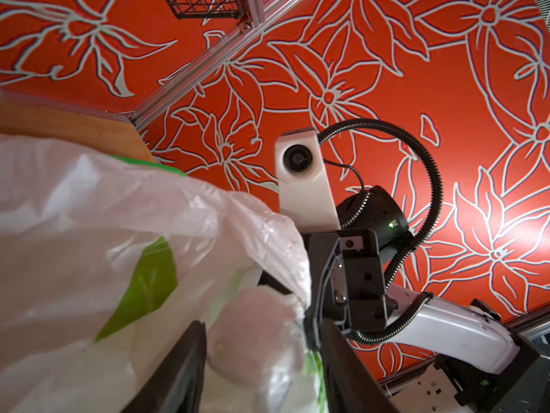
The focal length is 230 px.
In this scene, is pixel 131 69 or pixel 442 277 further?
pixel 442 277

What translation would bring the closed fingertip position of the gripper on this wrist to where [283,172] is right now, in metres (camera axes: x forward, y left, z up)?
(0.074, -0.011, 0.072)

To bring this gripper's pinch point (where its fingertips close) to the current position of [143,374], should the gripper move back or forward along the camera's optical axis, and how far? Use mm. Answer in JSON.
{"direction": "forward", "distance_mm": 85}

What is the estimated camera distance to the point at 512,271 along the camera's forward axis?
2.137ft

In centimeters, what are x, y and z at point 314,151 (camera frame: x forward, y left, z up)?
(16.4, -2.8, 3.7)

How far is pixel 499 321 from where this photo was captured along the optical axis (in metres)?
0.327

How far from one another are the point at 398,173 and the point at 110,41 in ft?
2.191

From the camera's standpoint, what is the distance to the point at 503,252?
25.28 inches

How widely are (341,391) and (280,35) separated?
664 millimetres

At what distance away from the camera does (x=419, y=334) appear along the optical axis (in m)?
0.287

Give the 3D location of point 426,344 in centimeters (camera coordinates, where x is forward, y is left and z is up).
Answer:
(29.4, -18.3, -15.6)

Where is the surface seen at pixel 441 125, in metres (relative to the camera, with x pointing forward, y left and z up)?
(0.586, -0.409, 0.188)

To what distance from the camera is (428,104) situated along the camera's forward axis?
579 millimetres

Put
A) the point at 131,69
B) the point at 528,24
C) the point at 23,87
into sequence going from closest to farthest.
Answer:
1. the point at 23,87
2. the point at 131,69
3. the point at 528,24

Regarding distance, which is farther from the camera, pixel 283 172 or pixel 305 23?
pixel 305 23

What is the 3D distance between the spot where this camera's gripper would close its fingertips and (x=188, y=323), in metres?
0.121

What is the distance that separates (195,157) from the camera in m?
0.635

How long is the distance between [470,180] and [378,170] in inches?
8.86

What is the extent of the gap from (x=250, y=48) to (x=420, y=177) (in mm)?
533

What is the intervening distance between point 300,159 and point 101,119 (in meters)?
0.486

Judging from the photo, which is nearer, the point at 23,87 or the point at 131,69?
the point at 23,87

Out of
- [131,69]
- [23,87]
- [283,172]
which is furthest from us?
[131,69]

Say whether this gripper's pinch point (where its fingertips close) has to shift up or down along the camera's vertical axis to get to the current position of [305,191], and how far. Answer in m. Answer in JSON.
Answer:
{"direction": "up", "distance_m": 0.059}

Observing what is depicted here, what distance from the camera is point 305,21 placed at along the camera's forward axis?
0.555m

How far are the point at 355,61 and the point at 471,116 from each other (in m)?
0.307

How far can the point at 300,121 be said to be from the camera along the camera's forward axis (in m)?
0.601

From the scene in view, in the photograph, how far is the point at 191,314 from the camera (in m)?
0.175
